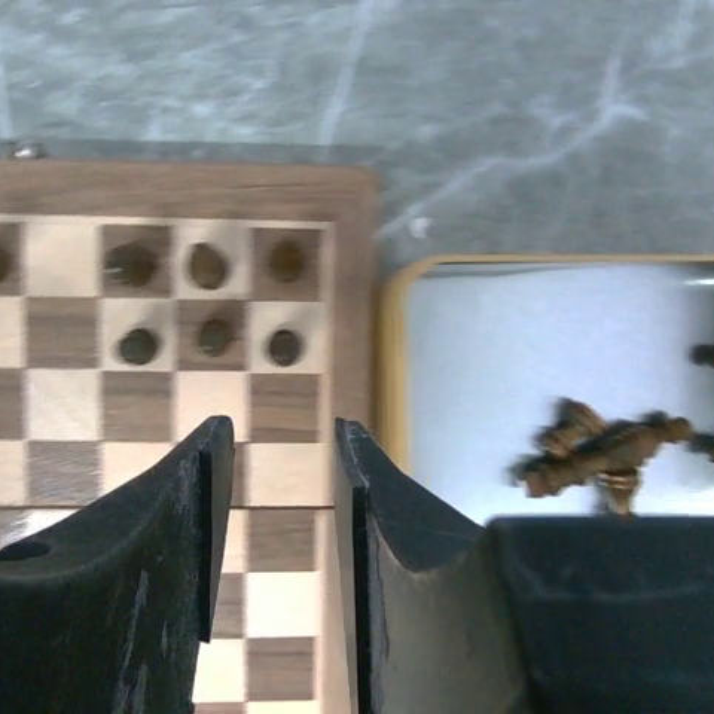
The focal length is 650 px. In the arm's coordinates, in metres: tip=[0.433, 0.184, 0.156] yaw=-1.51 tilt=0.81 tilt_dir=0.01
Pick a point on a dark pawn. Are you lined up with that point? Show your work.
Dark pawn: at (140, 342)
Going straight down, the gripper lands at: (280, 379)
Error right in the image ~ -0.056 m
Error up in the image ~ 0.016 m
Image right, in the arm's axes = (cos(yaw), sin(yaw)) = (cos(-1.51), sin(-1.51)) = (0.061, -0.998)
Image up, in the arm's axes = (-sin(yaw), cos(yaw)) = (0.998, 0.061)
Move = error right * image right + error up * image up = -0.056 * (0.061, -0.998) + 0.016 * (0.998, 0.061) = (0.013, 0.057) m
Goal = tip + move = (0.433, 0.184) + (0.013, 0.057) = (0.446, 0.241) m
Distance to move = sqrt(0.013**2 + 0.057**2) = 0.058 m
Lined up (within 0.02 m)? 0.058 >= 0.02, so no
